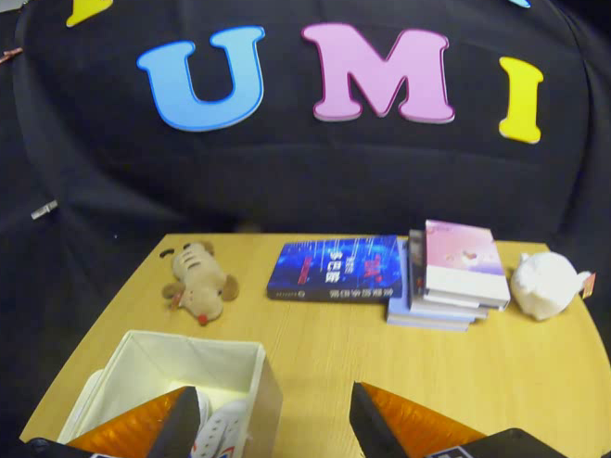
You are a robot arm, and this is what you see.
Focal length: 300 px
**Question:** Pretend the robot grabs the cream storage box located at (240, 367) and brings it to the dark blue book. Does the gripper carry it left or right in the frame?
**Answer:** Right.

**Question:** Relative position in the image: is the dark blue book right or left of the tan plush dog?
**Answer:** Right.

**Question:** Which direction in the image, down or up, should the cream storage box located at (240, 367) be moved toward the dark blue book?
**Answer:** Up.

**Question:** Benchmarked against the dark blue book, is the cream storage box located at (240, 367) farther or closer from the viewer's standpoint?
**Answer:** Closer.

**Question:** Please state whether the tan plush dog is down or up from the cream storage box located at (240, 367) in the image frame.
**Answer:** Up.

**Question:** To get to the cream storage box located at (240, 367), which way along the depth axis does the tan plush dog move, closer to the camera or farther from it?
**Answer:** Closer.

